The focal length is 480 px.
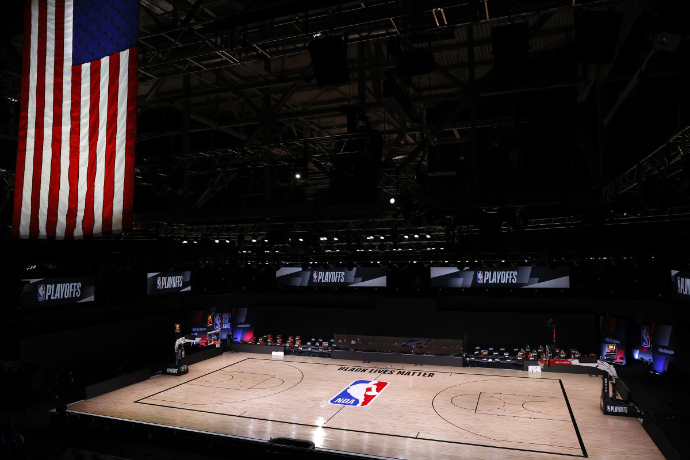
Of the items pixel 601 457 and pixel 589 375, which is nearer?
pixel 601 457

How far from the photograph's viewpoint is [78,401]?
53.9 ft

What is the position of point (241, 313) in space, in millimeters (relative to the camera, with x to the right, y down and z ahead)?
(-6329, 5066, 29031)

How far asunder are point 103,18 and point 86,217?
245 cm

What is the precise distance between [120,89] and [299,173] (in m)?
6.15

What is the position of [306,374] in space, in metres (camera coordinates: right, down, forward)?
(-1.72, 6.37, 21.06)

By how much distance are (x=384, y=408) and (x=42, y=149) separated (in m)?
13.1

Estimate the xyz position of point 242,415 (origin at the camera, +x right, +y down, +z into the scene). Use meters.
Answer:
(-3.22, 5.81, 14.92)

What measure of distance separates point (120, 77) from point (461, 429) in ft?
40.8

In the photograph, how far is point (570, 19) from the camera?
414 inches

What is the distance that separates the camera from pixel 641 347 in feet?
69.3

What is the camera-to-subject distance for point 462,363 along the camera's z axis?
22484 millimetres

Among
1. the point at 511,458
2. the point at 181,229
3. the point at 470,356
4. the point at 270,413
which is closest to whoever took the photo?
the point at 511,458

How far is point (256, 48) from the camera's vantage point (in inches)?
289

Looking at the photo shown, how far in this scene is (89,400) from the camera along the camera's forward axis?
54.6 feet

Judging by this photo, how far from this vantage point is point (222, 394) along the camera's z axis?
1753 centimetres

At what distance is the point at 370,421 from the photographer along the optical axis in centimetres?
1440

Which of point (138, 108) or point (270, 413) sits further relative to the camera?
point (270, 413)

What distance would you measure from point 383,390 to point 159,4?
1460cm

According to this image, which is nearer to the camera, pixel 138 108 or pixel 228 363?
pixel 138 108

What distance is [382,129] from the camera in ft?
54.2

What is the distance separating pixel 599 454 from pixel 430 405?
213 inches

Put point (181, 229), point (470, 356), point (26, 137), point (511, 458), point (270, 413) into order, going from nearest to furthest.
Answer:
1. point (26, 137)
2. point (511, 458)
3. point (270, 413)
4. point (181, 229)
5. point (470, 356)
